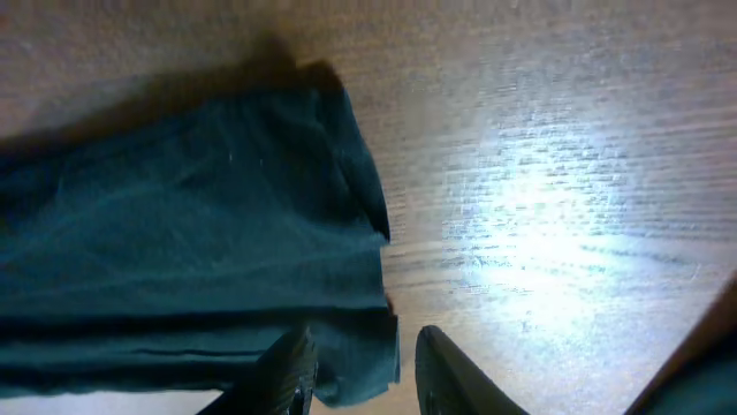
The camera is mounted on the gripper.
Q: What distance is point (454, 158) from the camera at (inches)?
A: 5.3 inches
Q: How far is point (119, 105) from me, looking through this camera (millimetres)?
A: 126 millimetres
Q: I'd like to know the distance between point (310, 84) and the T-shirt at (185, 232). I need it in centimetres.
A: 7.8 centimetres
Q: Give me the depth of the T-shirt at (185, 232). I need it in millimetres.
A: 149 millimetres
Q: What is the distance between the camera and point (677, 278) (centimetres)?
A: 16.7 centimetres
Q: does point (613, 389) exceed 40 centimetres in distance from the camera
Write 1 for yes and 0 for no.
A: 0
